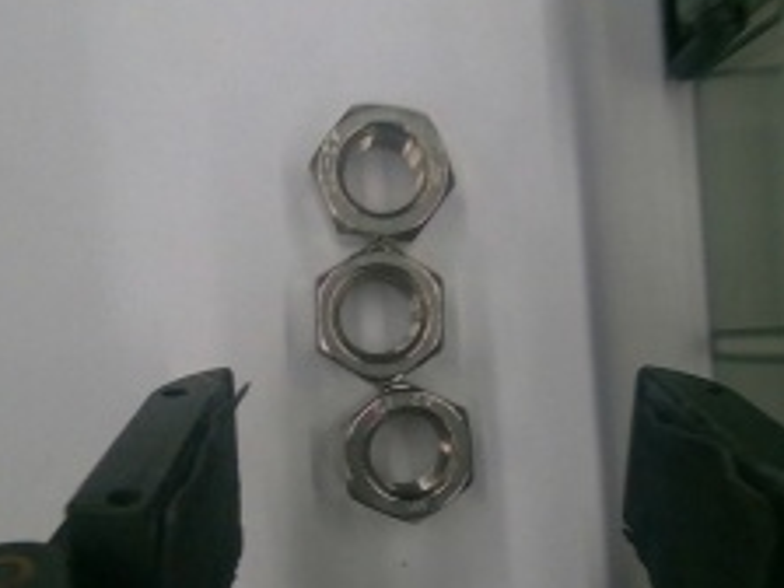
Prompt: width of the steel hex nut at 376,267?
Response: I'd put it at 0.020 m.

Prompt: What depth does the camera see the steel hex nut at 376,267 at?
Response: That's 0.124 m.

